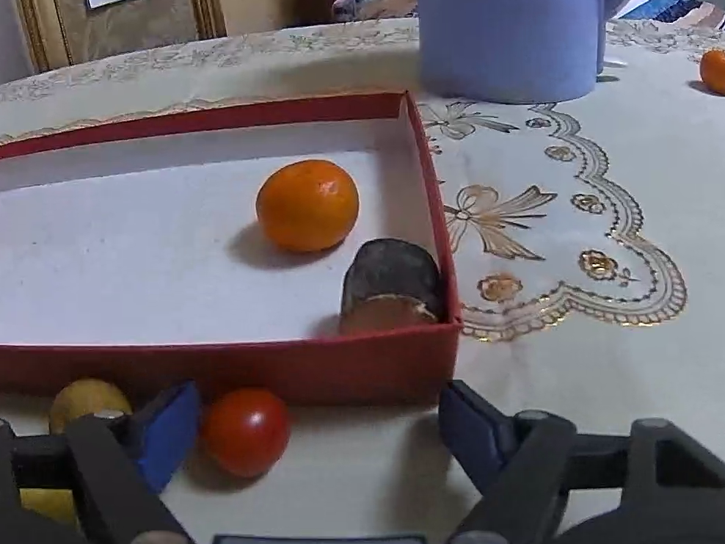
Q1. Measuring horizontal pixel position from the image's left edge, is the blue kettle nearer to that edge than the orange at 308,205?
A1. no

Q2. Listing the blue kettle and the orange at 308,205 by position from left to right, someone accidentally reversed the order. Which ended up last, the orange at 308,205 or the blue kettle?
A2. the orange

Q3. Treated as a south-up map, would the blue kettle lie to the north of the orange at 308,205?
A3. no

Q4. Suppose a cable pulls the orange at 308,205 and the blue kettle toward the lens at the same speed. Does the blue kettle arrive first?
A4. no

